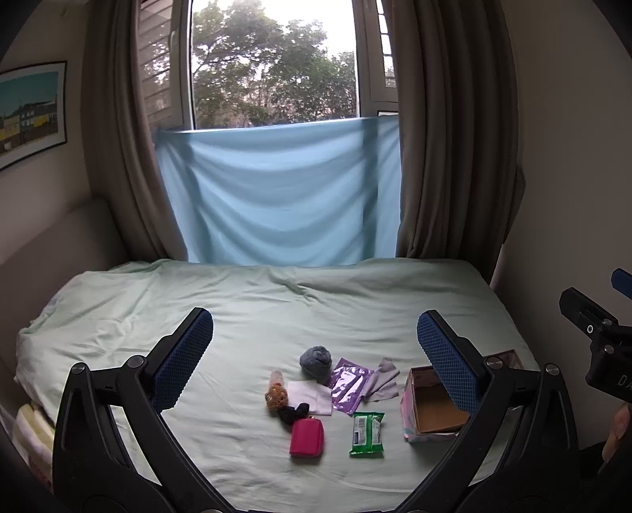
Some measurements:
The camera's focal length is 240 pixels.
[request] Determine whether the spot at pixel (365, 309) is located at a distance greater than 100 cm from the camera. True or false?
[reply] False.
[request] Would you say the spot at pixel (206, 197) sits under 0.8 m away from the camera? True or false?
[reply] False.
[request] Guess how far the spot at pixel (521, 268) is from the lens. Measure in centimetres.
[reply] Roughly 76.6 cm.
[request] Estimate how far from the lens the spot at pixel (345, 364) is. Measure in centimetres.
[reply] The spot at pixel (345, 364) sits about 62.5 cm away.
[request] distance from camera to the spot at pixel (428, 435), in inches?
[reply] The depth is 13.6 in.
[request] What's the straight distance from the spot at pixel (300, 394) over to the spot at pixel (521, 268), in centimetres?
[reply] Somewhere around 99.8 cm.
